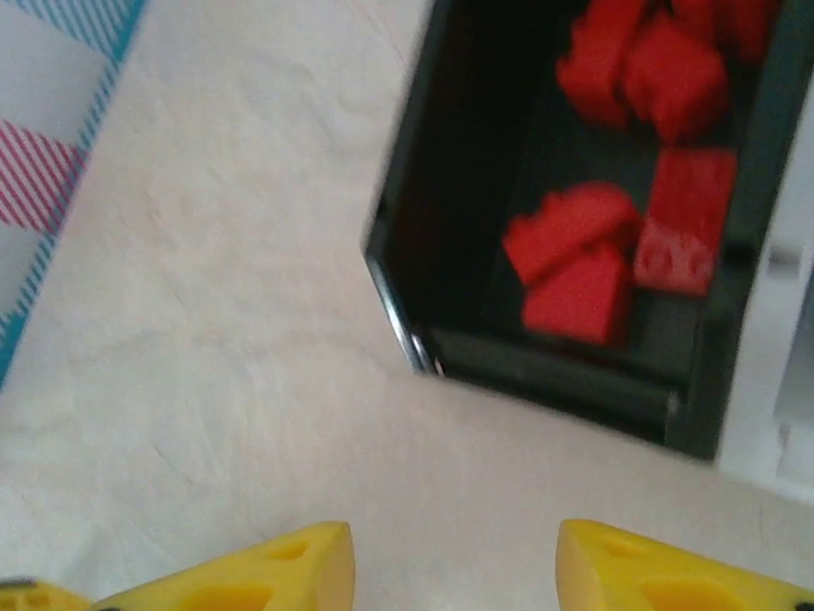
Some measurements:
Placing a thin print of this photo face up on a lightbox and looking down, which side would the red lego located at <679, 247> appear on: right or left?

Right.

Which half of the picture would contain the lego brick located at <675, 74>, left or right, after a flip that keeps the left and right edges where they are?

Right.

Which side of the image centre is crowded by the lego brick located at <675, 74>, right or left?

Right.

